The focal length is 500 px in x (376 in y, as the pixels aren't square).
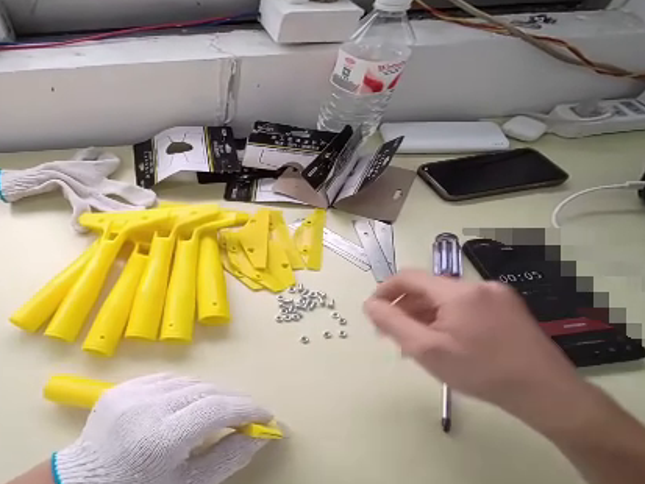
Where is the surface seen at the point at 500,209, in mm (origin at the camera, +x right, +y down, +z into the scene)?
(175, -46, 605)

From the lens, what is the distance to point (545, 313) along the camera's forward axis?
505 millimetres

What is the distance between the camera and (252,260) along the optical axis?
492mm

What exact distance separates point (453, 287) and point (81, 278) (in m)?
0.303

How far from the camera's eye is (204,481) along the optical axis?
0.977 feet

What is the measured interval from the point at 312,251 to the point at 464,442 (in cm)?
23.9

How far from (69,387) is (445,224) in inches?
16.52

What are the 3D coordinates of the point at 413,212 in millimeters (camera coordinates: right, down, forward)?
(88, -43, 583)

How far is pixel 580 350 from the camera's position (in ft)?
1.596

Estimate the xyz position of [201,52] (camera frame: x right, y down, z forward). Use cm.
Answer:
(-13.1, -27.4, 52.8)

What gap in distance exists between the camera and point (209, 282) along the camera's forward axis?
0.444 m

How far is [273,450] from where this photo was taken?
379 mm

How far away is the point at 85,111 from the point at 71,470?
47.7cm

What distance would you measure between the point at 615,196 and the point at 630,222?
0.188 feet

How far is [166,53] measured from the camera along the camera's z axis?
0.520 m

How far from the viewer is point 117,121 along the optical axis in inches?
21.64

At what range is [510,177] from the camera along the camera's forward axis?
985mm
